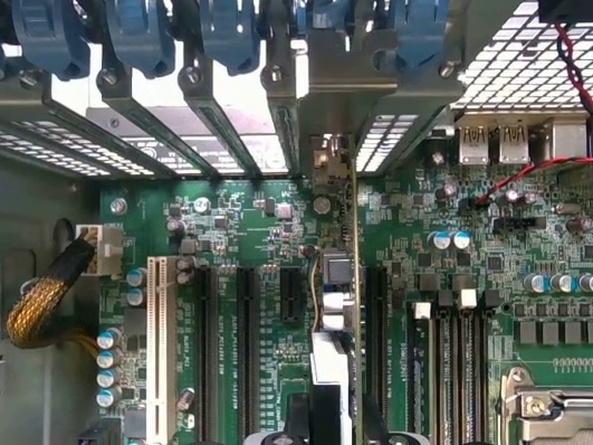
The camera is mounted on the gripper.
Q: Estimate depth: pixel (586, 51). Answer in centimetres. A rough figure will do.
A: ~13 cm
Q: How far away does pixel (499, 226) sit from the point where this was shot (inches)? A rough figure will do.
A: ~8 in
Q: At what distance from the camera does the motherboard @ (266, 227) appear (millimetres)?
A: ~215 mm
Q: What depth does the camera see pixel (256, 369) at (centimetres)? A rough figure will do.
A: ~21 cm
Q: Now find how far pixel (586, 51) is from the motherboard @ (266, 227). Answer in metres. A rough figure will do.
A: ~0.14 m
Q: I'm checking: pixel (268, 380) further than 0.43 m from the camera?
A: no
